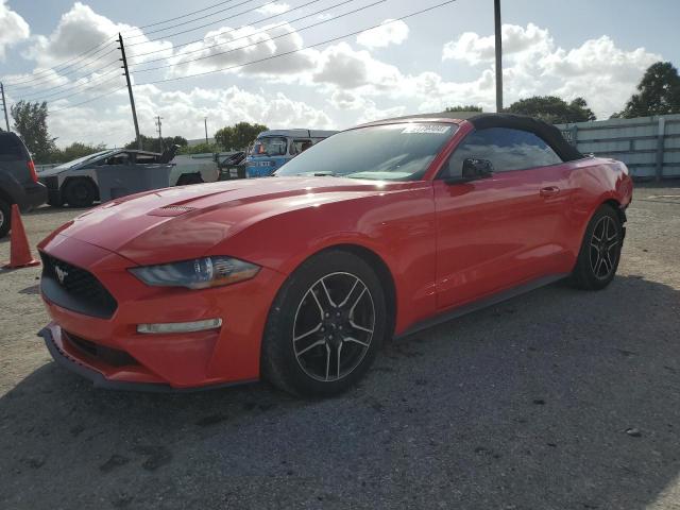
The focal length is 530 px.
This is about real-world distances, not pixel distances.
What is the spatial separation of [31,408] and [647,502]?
2.71 meters

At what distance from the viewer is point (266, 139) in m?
16.4

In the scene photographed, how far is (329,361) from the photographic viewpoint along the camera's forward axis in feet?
8.59

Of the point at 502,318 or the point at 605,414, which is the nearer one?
the point at 605,414

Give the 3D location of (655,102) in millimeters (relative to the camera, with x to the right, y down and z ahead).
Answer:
(35656, -17257, 60125)

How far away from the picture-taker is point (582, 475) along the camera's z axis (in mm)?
2006

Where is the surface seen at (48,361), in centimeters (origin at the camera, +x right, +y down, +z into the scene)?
(-175, 64, 319)

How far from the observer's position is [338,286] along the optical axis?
2.61 meters

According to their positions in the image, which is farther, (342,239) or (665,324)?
(665,324)

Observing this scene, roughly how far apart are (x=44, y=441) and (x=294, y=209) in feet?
4.94

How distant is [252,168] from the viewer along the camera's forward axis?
15.9m

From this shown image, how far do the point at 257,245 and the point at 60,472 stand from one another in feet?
3.89

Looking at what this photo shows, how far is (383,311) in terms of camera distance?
9.14 feet

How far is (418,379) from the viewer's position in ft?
9.37

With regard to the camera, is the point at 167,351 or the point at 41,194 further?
the point at 41,194

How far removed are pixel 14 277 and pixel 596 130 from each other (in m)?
17.7

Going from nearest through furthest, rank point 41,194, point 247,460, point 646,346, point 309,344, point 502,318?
1. point 247,460
2. point 309,344
3. point 646,346
4. point 502,318
5. point 41,194

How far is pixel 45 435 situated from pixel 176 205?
3.96ft

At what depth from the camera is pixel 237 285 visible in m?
2.24

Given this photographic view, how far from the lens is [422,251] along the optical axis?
9.53ft

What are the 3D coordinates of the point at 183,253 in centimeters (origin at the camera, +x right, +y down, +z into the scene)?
(-65, -1, 221)

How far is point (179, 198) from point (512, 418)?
202 centimetres

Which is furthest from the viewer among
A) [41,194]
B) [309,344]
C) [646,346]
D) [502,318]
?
[41,194]
